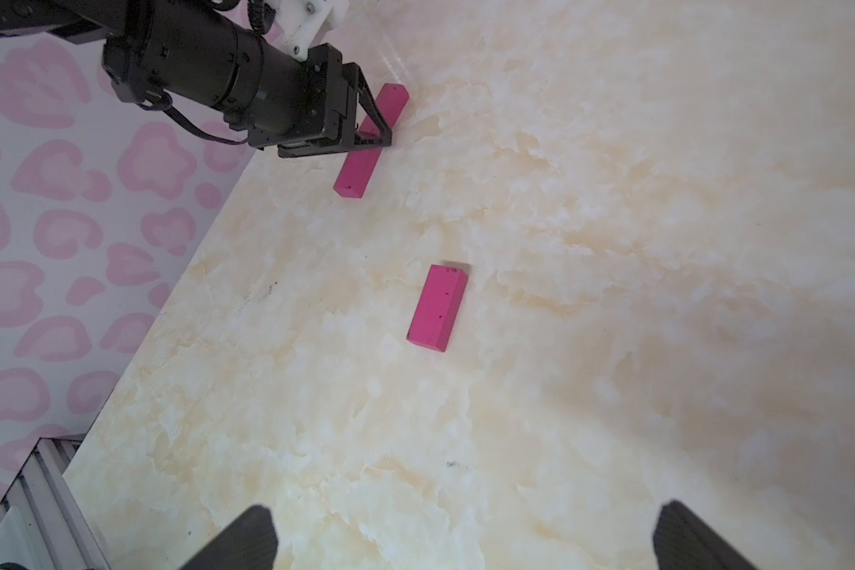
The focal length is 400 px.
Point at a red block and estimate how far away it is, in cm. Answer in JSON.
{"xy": [436, 309], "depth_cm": 30.2}
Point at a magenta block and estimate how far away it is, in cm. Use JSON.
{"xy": [362, 170], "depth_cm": 39.9}
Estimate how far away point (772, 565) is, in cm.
18.7
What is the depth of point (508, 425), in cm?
26.2
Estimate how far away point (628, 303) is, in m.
0.26
